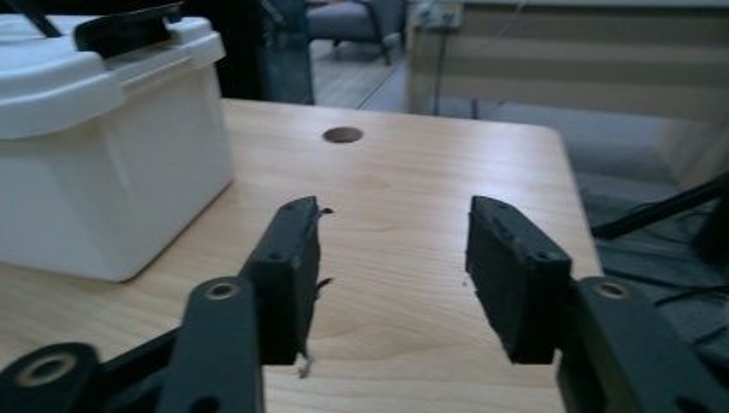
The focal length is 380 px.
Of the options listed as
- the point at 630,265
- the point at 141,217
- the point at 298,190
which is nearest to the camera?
the point at 141,217

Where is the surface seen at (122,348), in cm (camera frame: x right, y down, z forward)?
(-14.0, 8.3, 21.6)

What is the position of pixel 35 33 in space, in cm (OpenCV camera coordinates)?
(-22.2, -11.7, 25.2)

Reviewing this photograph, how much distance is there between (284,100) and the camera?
1.923m

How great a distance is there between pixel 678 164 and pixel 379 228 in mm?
1885

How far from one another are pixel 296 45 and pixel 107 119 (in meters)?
2.074

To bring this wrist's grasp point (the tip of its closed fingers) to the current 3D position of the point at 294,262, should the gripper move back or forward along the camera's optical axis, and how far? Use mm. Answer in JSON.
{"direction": "back", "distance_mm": 40}

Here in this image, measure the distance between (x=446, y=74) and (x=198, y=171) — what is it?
1.353 m

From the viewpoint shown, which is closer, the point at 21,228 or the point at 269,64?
the point at 21,228

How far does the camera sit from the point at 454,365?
8.00 inches

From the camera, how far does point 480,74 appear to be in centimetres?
144.1

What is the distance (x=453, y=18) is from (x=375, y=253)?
1327 mm

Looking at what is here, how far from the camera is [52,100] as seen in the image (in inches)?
7.02

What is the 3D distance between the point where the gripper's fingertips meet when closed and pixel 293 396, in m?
0.128

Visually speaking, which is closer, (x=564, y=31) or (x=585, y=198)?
(x=564, y=31)

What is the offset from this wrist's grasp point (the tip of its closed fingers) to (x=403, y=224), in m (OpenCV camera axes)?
(0.023, 0.009, 0.195)

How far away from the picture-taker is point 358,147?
1.399 ft

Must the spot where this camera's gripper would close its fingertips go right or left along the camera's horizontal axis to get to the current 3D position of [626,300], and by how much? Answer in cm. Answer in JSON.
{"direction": "right", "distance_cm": 3.6}

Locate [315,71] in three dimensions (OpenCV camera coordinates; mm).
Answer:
(-391, -1092, 3028)

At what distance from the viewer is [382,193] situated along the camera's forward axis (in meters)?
0.347

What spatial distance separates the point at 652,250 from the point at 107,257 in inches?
57.31

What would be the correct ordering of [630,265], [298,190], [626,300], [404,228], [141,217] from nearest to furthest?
[626,300]
[141,217]
[404,228]
[298,190]
[630,265]

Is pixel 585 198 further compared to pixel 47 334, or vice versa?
pixel 585 198

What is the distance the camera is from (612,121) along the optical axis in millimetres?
2114

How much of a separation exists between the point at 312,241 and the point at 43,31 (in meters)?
0.270

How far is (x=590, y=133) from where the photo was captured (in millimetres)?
1972

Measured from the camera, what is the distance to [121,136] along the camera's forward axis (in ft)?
0.739
